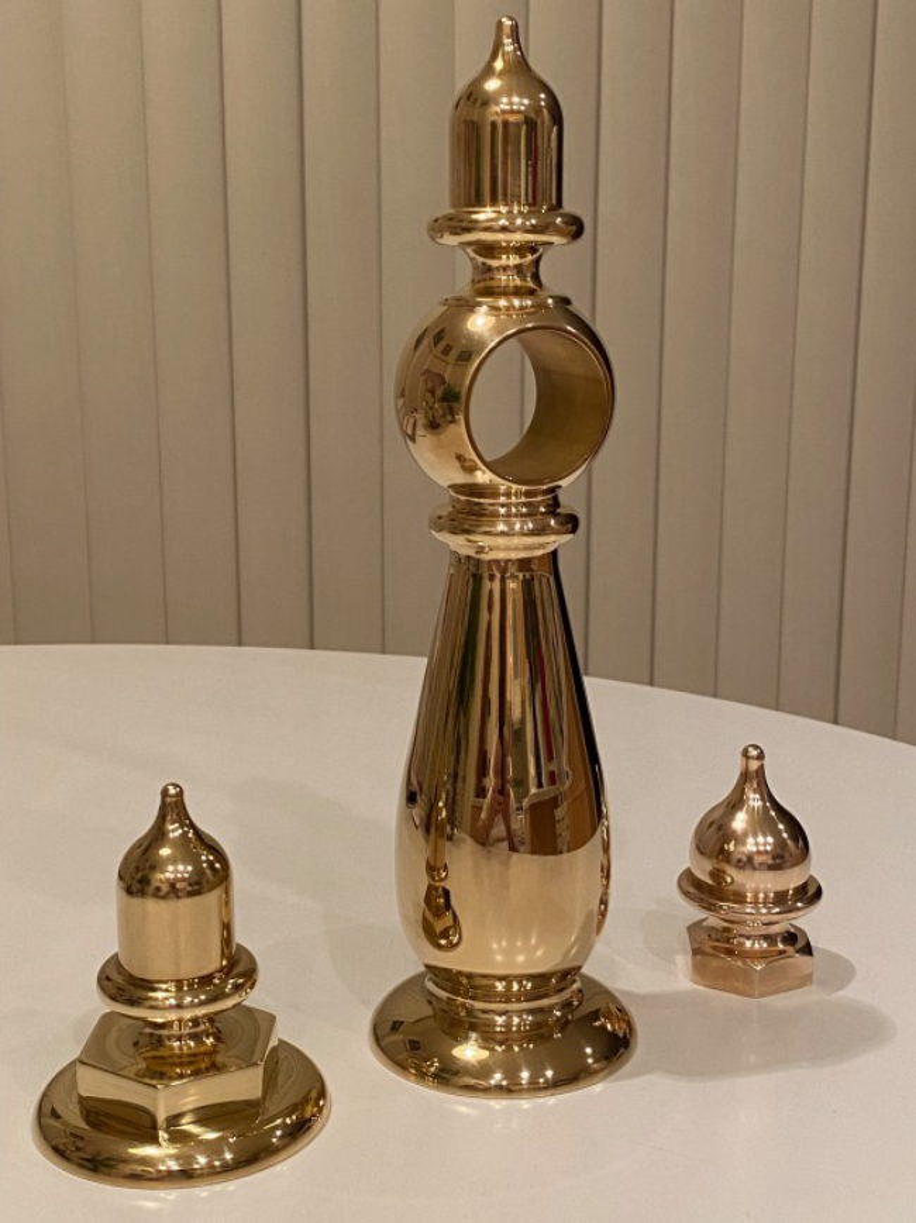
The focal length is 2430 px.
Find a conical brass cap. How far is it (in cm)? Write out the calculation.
Position in the image: (506, 133)
Opposite edges: (505, 207), (508, 17)
Size in the image = √((508 − 505)² + (207 − 17)²) = 190 px
True size ≈ 4.8 cm
Distance = focal length × true size / size in the image = 2430 × 4.8 / 190 = 61.4 cm
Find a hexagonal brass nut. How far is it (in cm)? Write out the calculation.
Position in the image: (175, 1081)
Opposite edges: (76, 1084), (272, 1060)
Size in the image = √((272 − 76)² + (1084 − 1060)²) = 197 px
True size ≈ 4.8 cm
Distance = focal length × true size / size in the image = 2430 × 4.8 / 197 = 59.2 cm
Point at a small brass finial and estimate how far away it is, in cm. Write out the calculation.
Position in the image: (178, 1033)
Opposite edges: (178, 785), (178, 1182)
Size in the image = 1182 − 785 = 397 px
True size ≈ 9.7 cm
Distance = focal length × true size / size in the image = 2430 × 9.7 / 397 = 59.4 cm
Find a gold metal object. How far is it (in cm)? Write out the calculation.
Position in the image: (500, 643)
Opposite edges: (500, 1091), (509, 17)
Size in the image = √((509 − 500)² + (1091 − 17)²) = 1074 px
True size ≈ 27.6 cm
Distance = focal length × true size / size in the image = 2430 × 27.6 / 1074 = 62.4 cm
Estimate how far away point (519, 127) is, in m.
0.606
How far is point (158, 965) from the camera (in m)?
0.594
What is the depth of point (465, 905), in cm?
62.5
